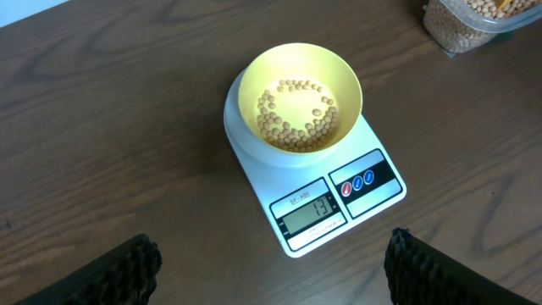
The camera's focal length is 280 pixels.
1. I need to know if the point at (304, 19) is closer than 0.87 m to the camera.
yes
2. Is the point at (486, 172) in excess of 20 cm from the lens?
yes
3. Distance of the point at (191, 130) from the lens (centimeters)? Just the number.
34.3
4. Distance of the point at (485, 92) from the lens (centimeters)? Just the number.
35.6
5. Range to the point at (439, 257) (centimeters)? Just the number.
7.4
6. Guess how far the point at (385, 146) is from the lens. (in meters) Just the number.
0.334
